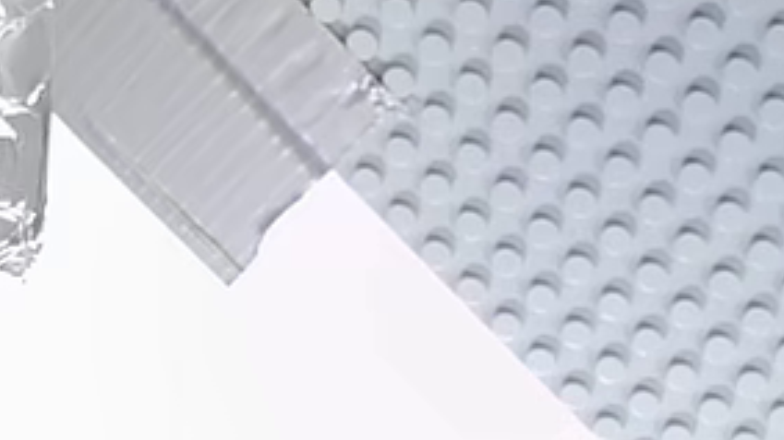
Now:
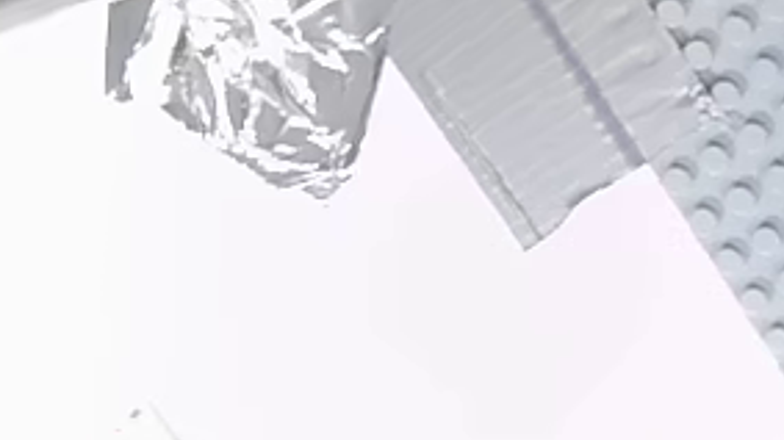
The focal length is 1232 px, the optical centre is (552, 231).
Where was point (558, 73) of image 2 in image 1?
[226, 93]
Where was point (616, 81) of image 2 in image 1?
[283, 90]
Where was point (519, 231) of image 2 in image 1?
[217, 266]
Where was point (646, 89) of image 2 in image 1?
[316, 92]
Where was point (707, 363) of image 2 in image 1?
[447, 363]
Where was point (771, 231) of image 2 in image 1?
[474, 213]
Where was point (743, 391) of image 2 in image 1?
[490, 385]
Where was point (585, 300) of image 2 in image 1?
[308, 323]
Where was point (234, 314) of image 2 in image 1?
out of view
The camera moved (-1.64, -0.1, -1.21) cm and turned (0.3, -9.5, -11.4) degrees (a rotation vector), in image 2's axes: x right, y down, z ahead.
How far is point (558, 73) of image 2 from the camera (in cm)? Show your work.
Same point in image 1: (226, 93)
Lens distortion: too large to triangulate
Depth ≈ 21.9 cm
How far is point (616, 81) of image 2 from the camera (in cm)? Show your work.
Same point in image 1: (283, 90)
Lens distortion: small
Without the rotation = (283, 90) rotated by (-0.3, 9.5, 11.4) degrees = (522, 70)
Disparity in x = 522 - 616 = -94 px
Pixels from centre = 522 - 552 = -30 px
Depth = (focal length * move right - pixels from centre * move ahead) / disparity = (1232 * (-1.64) - (-30) * (-1.21)) / (-94) = (-2020.48 - 36.3) / (-94) = -2056.78 / (-94) = 21.9 cm
